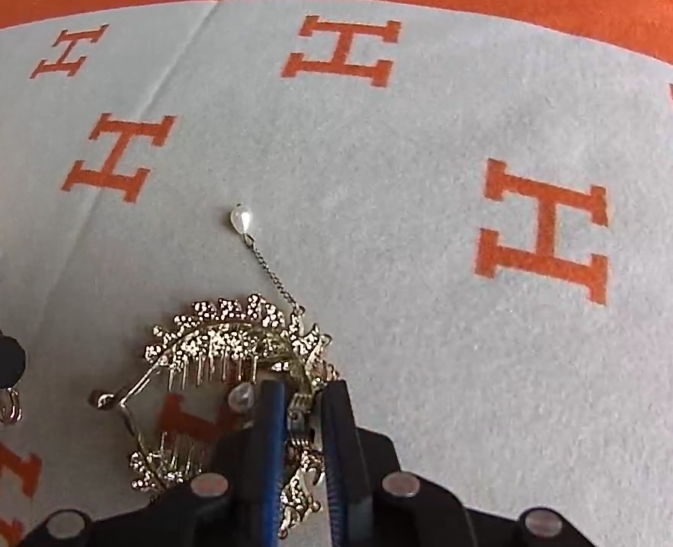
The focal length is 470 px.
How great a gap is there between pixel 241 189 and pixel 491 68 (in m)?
0.11

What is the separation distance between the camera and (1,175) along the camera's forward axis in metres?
0.19

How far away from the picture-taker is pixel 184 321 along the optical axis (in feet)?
0.47

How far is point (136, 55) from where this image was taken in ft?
0.68

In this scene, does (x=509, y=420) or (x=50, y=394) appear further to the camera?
(x=50, y=394)

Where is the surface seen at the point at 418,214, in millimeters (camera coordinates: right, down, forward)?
(27, -19, 152)

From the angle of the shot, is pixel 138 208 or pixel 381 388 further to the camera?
pixel 138 208

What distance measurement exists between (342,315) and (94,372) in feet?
0.29

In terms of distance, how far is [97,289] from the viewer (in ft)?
0.52

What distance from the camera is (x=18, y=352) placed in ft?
0.45

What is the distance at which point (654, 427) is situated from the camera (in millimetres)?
114

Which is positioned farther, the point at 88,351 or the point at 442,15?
the point at 442,15

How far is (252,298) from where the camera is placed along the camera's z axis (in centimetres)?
14.5

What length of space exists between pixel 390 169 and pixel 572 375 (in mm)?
91

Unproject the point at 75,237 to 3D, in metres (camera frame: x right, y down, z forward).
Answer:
(-0.106, -0.015, 0.168)

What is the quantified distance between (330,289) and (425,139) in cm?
6.6

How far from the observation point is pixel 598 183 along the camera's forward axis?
5.80 inches

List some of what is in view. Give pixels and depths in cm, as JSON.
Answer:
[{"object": "H-patterned blanket", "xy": [376, 174], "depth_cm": 16.0}, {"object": "gold hair comb", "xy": [216, 357], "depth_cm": 13.9}]
